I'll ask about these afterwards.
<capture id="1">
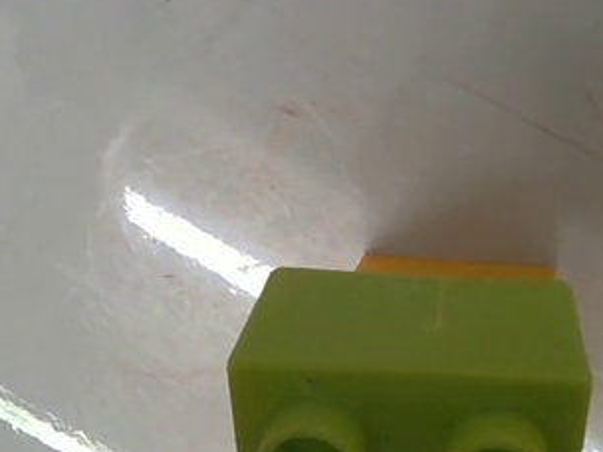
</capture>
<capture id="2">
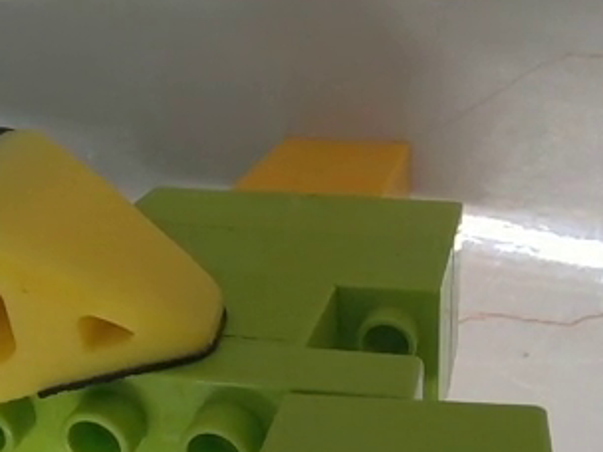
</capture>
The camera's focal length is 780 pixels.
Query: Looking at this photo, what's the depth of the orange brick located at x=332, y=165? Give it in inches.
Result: 7.0 in
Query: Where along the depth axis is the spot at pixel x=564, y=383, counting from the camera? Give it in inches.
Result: 7.8 in
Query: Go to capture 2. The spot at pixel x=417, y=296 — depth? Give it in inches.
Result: 4.6 in
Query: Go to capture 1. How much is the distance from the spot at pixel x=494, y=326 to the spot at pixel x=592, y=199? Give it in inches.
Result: 2.1 in
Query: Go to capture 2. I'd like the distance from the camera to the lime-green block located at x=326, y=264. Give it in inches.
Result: 4.9 in
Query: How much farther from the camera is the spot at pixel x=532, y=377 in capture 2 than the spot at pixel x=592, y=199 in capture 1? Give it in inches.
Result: 3.4 in
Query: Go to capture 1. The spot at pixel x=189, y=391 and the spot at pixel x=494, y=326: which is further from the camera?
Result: The spot at pixel x=189, y=391
